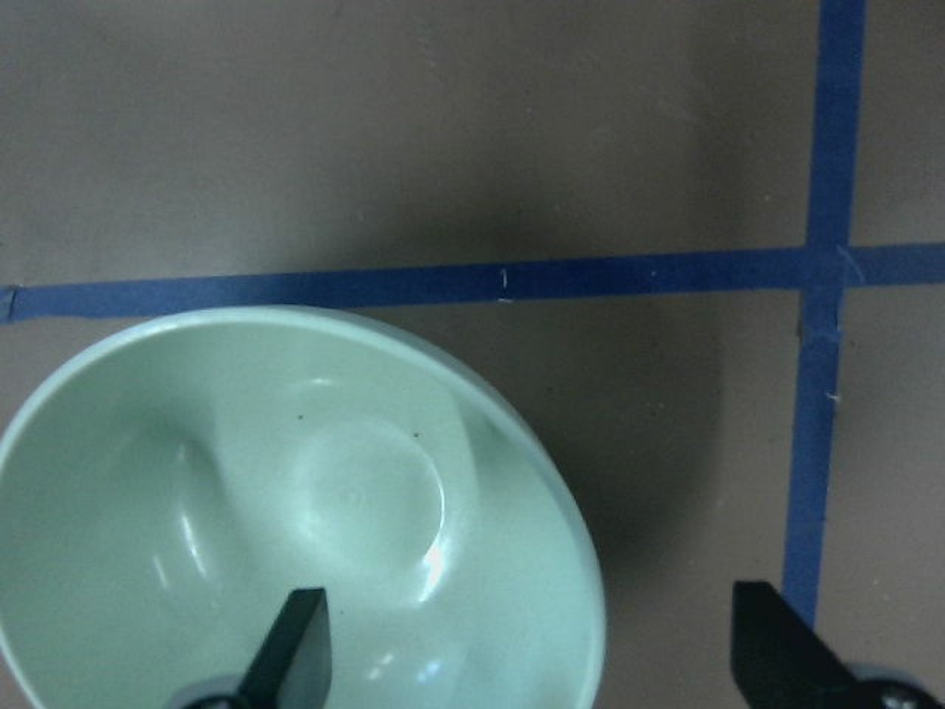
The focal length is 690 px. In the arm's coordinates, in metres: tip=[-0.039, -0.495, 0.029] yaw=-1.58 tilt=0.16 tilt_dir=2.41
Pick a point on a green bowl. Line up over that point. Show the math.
Green bowl: at (297, 489)
Spot straight below the gripper: (526, 598)
Error right in the picture ≈ -0.065 m
Error up in the picture ≈ 0.012 m
Picture right, in the arm's axes = (cos(yaw), sin(yaw)) = (cos(-1.58), sin(-1.58)) = (-0.009, -1.000)
Picture up, in the arm's axes = (-sin(yaw), cos(yaw)) = (1.000, -0.009)
Move = error right × picture right + error up × picture up = -0.065 × (-0.009, -1.000) + 0.012 × (1.000, -0.009) = (0.013, 0.065) m
New position = tip + move = (-0.039, -0.495) + (0.013, 0.065) = (-0.026, -0.430) m
Distance to move = √(0.013² + 0.065²) = 0.066 m
Lined up to begin with (within 0.02 m)? 0.066 ≥ 0.02, so no
